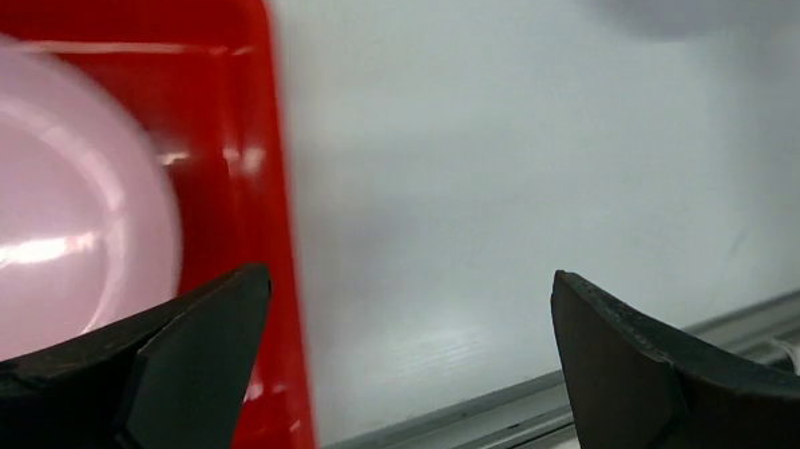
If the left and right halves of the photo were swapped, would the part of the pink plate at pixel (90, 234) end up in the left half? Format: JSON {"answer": "no"}
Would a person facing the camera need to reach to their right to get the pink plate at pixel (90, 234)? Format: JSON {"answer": "yes"}
